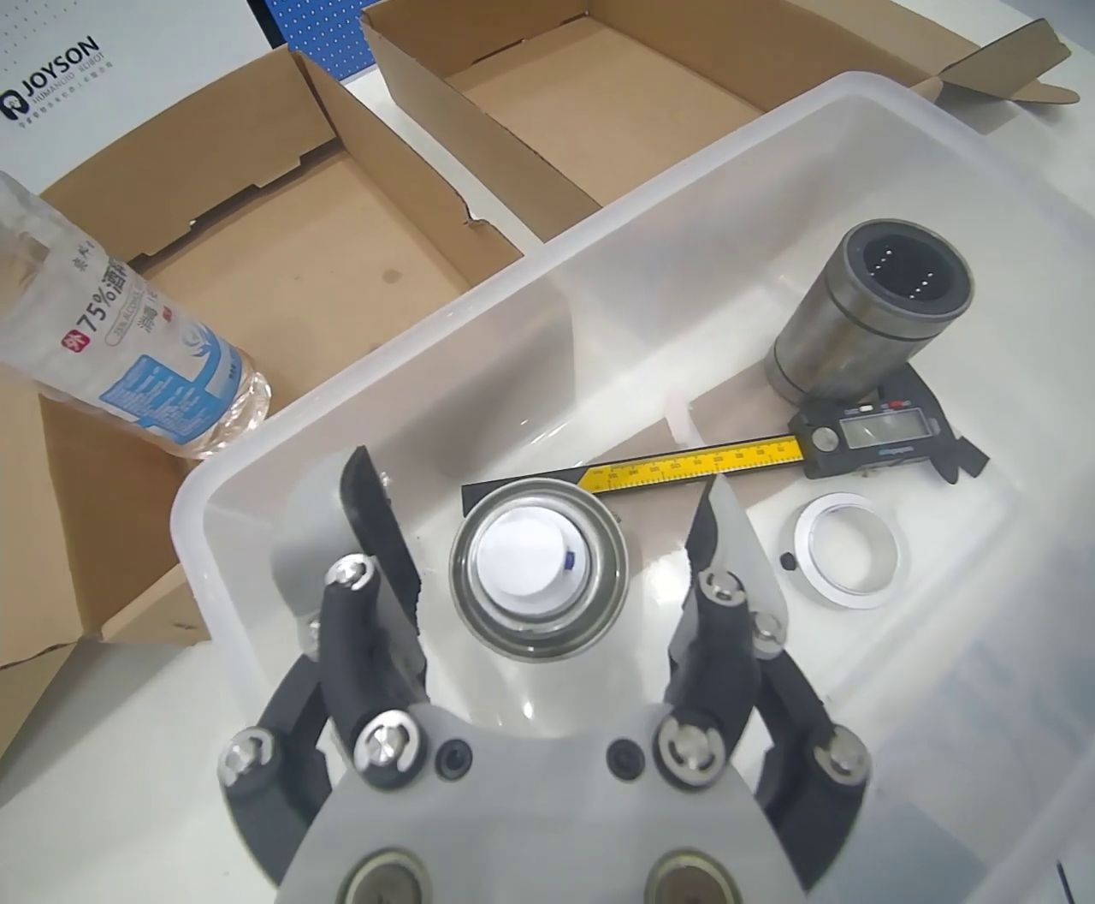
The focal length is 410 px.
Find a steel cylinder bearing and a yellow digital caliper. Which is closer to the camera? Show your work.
Steel cylinder bearing: at (866, 323), depth: about 14.8 cm
Yellow digital caliper: at (725, 458), depth: about 19.0 cm
Compare the depths: 14.8 < 19.0
Closer: steel cylinder bearing
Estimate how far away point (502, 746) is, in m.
0.060
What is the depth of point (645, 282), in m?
0.166
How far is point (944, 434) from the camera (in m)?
0.179
